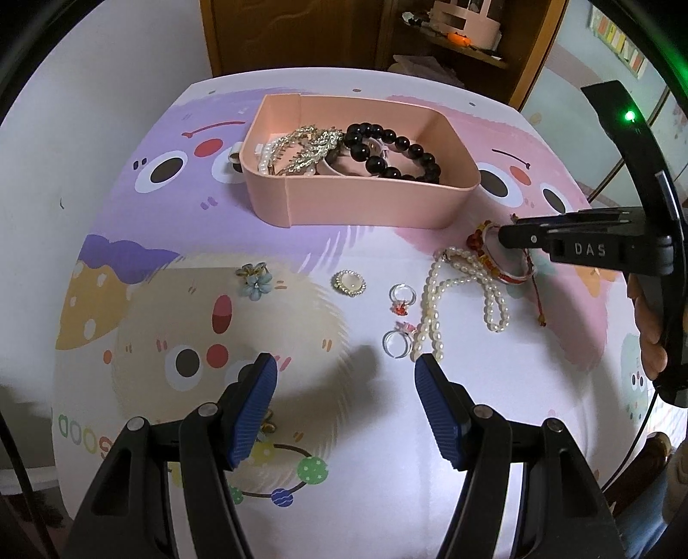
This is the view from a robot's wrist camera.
Q: What distance is pixel (225,436) from the camera at?
A) 103 mm B) 65 mm
A: B)
Q: Is the gap between the camera and pixel (297,236) smaller than 120 mm?
A) Yes B) No
A: B)
Q: What distance is there between pixel (551,383) and pixel (391,505)?
A) 69 mm B) 150 mm C) 102 mm D) 47 mm
A: B)
